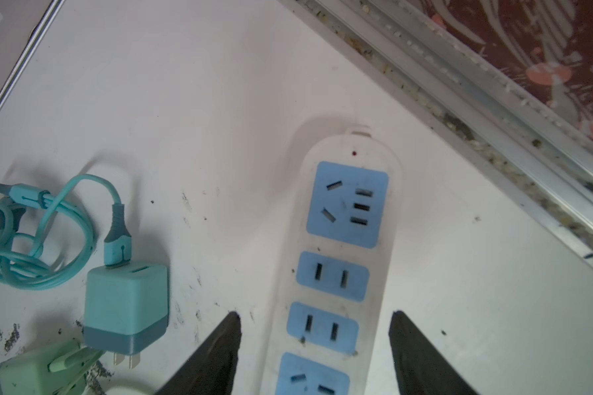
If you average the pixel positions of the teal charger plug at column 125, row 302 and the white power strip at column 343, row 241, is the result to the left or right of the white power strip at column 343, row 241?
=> Left.
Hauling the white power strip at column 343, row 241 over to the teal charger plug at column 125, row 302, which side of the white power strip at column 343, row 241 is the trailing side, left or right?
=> Right.
